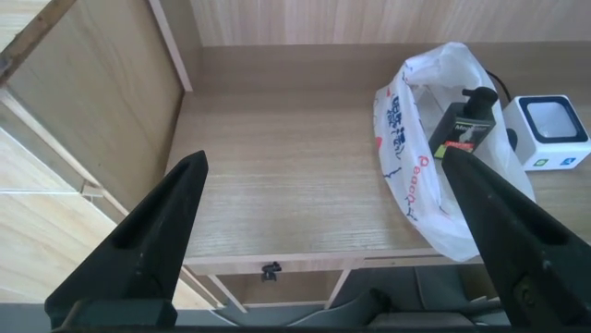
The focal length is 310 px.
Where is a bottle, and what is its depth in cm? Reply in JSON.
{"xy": [466, 124], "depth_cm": 44.0}
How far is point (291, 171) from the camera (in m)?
0.496
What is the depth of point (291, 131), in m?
0.543
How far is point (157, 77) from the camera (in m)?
0.501
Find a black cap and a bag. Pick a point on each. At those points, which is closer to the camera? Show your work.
Black cap: pixel (481, 102), depth ≈ 41.3 cm
Bag: pixel (444, 70), depth ≈ 54.4 cm
Compare the depths: 41.3 < 54.4
Closer: black cap
